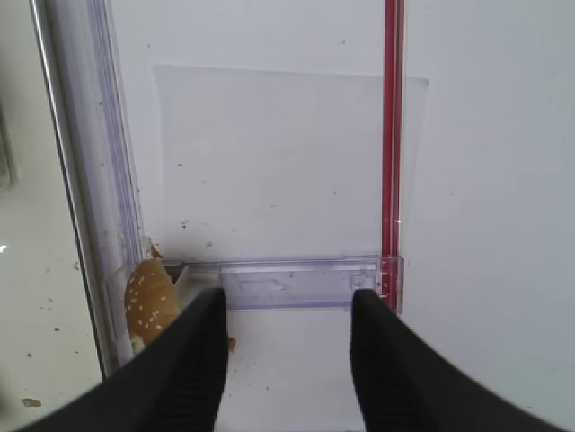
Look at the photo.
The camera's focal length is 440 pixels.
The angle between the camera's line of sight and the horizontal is 72°.
